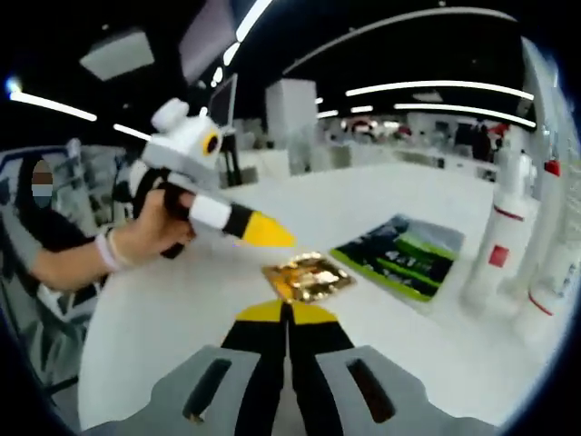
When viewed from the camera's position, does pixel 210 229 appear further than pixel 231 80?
No

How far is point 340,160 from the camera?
9.771ft

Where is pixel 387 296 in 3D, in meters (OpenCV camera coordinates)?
(0.079, 0.064, 0.132)

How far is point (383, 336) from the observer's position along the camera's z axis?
0.325 ft

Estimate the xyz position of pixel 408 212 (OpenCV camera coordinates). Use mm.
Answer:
(205, -9, 285)

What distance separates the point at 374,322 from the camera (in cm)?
11.2

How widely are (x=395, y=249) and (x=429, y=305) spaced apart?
83mm

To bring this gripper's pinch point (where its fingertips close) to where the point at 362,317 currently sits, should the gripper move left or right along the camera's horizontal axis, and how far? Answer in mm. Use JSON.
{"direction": "right", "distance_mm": 42}

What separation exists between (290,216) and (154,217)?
20.2cm

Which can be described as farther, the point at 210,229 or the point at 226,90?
the point at 226,90

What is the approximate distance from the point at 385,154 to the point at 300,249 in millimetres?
2697

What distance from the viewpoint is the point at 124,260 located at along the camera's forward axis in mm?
173

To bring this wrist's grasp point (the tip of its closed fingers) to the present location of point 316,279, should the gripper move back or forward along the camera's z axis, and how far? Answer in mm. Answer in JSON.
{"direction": "forward", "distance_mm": 37}

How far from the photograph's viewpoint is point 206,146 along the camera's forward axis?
17.8 cm

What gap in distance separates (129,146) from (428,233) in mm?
5822

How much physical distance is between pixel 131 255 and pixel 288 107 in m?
3.987

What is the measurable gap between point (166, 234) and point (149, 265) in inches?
2.36

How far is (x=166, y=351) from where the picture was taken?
91 millimetres

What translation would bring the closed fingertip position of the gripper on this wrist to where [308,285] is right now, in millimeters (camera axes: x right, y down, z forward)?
(5, 3, 29)

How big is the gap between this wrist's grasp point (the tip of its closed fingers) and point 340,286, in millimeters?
41

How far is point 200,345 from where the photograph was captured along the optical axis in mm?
102

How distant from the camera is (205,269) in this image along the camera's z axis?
18.9 centimetres

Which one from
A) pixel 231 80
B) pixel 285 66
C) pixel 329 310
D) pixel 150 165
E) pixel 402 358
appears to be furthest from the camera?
pixel 285 66

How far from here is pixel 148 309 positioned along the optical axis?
0.127 meters

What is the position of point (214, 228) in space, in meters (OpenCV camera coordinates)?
(-0.065, 0.010, 0.160)

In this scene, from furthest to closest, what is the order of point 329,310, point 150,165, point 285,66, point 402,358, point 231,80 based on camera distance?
1. point 285,66
2. point 231,80
3. point 150,165
4. point 329,310
5. point 402,358

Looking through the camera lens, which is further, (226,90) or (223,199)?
(226,90)
